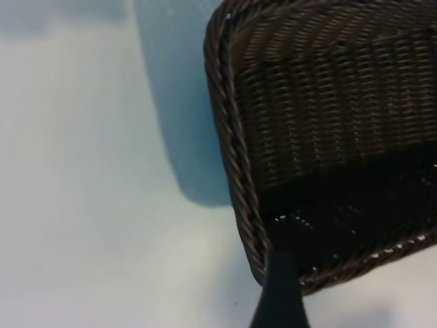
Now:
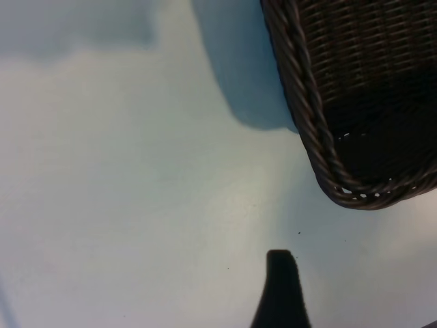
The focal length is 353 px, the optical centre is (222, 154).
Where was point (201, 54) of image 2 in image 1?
[157, 136]
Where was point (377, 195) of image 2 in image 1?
[302, 283]
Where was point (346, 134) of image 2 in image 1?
[282, 217]
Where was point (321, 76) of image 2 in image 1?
[264, 164]
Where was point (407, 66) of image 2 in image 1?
[339, 161]
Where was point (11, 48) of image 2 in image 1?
out of view
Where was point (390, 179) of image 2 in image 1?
[314, 268]
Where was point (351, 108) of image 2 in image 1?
[289, 193]
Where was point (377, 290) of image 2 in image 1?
out of view
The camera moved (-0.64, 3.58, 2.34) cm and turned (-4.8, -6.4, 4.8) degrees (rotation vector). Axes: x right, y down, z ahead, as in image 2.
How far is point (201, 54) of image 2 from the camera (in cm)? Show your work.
In image 1: (157, 136)
Lens distortion: small
Without the rotation = (157, 136) rotated by (4.8, 6.4, -4.8) degrees = (194, 110)
Disparity in y = 110 - 54 = 56 px
Pixels from centre = 110 - 154 = -44 px
Depth = (focal length * move down - pixels from centre * move ahead) / disparity = (353 * 3.58 - (-44) * 2.34) / 56 = (1263.74 - (-102.96)) / 56 = 1366.7 / 56 = 24.4 cm
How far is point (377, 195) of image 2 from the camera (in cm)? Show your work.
In image 1: (302, 283)
Lens distortion: small
Without the rotation = (302, 283) rotated by (4.8, 6.4, -4.8) degrees = (352, 245)
Disparity in y = 245 - 195 = 50 px
Pixels from centre = 245 - 154 = 91 px
Depth = (focal length * move down - pixels from centre * move ahead) / disparity = (353 * 3.58 - 91 * 2.34) / 50 = (1263.74 - 212.94) / 50 = 1050.8 / 50 = 21.0 cm
